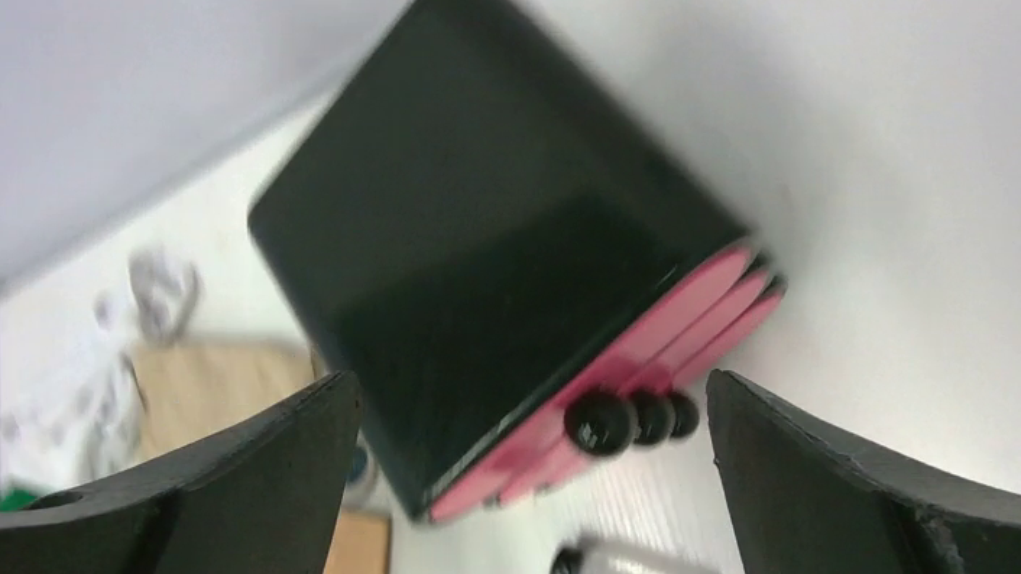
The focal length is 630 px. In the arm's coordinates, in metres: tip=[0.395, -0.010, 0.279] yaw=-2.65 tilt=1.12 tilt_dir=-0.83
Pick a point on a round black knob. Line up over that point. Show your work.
Round black knob: pixel (599, 418)
Where the gripper would land: (734, 406)
Error right in the image ≈ -0.025 m
Error up in the image ≈ -0.008 m
Image right, in the arm's axes = (cos(yaw), sin(yaw)) = (cos(-2.65), sin(-2.65)) = (-0.882, -0.472)
Image up, in the arm's axes = (-sin(yaw), cos(yaw)) = (0.472, -0.882)
Move = error right × image right + error up × image up = -0.025 × (-0.882, -0.472) + (-0.008) × (0.472, -0.882) = (0.018, 0.019) m
New position = tip + move = (0.395, -0.010) + (0.018, 0.019) = (0.413, 0.009) m
Distance to move = √(0.018² + 0.019²) = 0.026 m
Lined up to begin with (within 0.02 m)? 0.026 ≥ 0.02, so no
